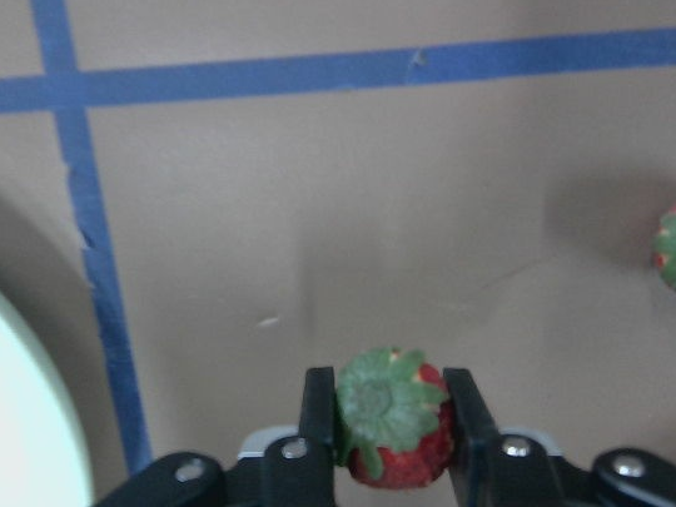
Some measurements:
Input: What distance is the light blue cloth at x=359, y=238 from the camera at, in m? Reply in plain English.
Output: I don't see any light blue cloth in this image.
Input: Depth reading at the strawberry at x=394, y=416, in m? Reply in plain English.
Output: The depth is 0.13 meters.
